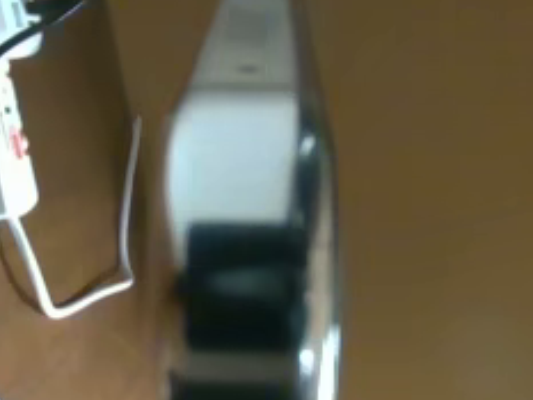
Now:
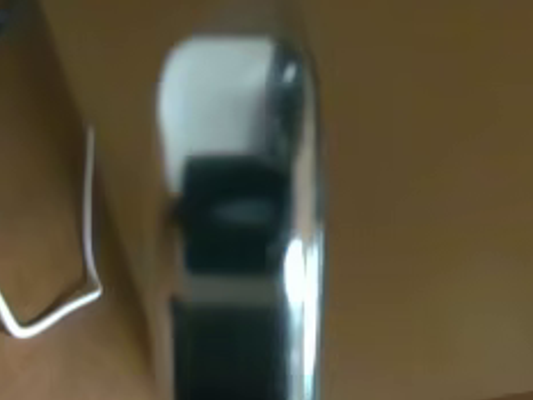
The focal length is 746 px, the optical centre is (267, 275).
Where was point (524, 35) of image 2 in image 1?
out of view
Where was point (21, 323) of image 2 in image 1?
[55, 303]
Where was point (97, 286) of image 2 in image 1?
[128, 277]
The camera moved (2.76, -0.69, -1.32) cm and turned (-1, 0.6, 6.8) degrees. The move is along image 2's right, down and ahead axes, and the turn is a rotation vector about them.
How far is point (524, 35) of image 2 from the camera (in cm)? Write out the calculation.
Match in image 1: out of view, so can't triangulate
Depth: about 79.8 cm
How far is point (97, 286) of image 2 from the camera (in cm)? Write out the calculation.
Match in image 1: (128, 277)
Lens distortion: small
With the camera's turn undone = (128, 277) rotated by (1, -0.6, -6.8) degrees = (120, 281)
Parallax in x = 120 - 97 = 23 px
Pixels from centre = 120 - 267 = -147 px
Depth = (focal length * move right - pixels from centre * move ahead) / parallax = (746 * 2.76 - (-147) * (-1.32)) / 23 = (2058.96 - 194.04) / 23 = 1864.92 / 23 = 81.1 cm
